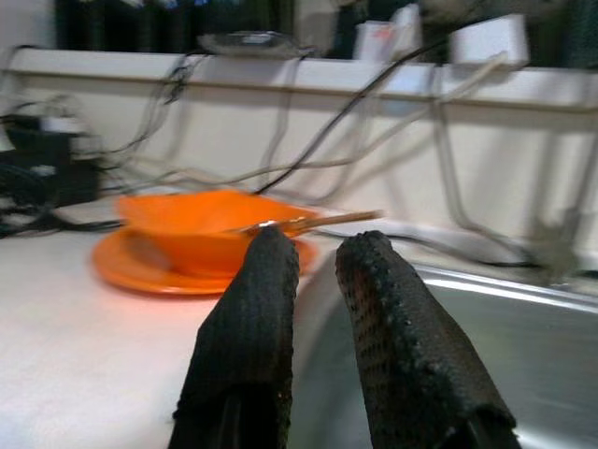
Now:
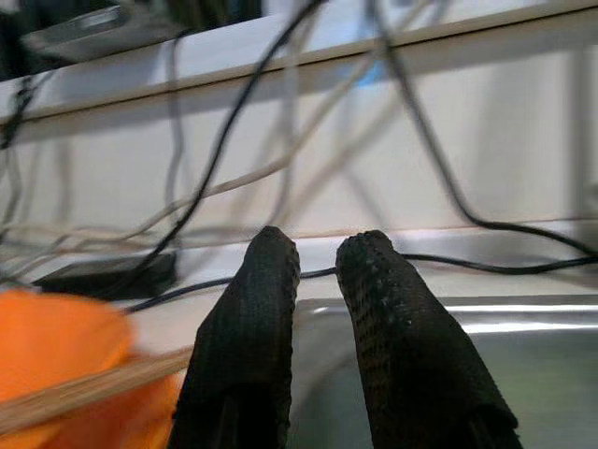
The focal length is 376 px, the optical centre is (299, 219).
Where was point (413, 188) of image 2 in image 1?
[430, 195]
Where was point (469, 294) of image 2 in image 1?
[450, 267]
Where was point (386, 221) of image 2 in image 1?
[405, 213]
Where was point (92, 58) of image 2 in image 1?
[235, 56]
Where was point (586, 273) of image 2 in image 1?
[523, 272]
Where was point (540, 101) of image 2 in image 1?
[523, 159]
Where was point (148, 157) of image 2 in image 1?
[251, 131]
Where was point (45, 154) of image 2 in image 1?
[171, 110]
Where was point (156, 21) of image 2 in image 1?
[291, 46]
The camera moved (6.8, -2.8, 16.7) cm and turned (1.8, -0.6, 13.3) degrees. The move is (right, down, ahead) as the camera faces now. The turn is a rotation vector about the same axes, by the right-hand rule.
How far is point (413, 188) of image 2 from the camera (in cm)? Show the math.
In image 1: (430, 195)
Lens distortion: small
With the camera's turn undone = (430, 195) rotated by (-1.8, 0.6, -13.3) degrees = (426, 177)
Parallax in x = 426 - 413 = 13 px
Pixels from centre = 426 - 299 = 127 px
Depth = (focal length * move right - pixels from centre * move ahead) / parallax = (376 * 6.8 - 127 * 16.7) / 13 = (2556.8 - 2120.9) / 13 = 435.9 / 13 = 33.5 cm
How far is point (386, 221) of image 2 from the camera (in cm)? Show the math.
In image 1: (405, 213)
Lens distortion: small
With the camera's turn undone = (405, 213) rotated by (-1.8, 0.6, -13.3) degrees = (406, 200)
Parallax in y = 200 - 221 = -21 px
Pixels from centre = 200 - 219 = -19 px
Depth = (focal length * move down - pixels from centre * move ahead) / parallax = (376 * (-2.8) - (-19) * 16.7) / (-21) = (-1052.8 - (-317.3)) / (-21) = -735.5 / (-21) = 35.0 cm
